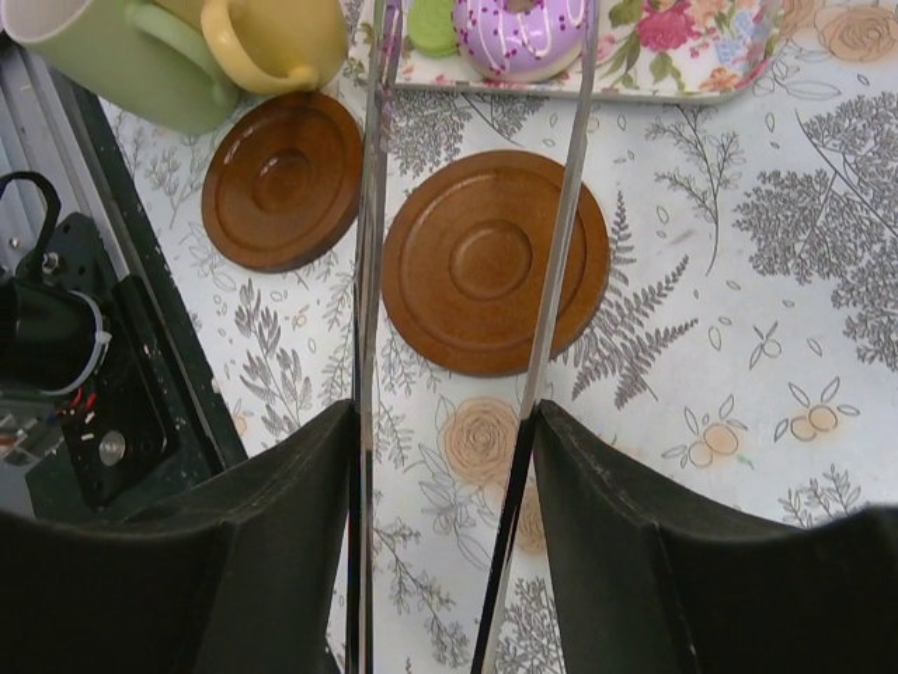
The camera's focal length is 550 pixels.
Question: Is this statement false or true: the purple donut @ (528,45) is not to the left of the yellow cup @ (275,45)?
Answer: true

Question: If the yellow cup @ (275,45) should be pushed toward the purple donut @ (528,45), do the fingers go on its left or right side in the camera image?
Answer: left

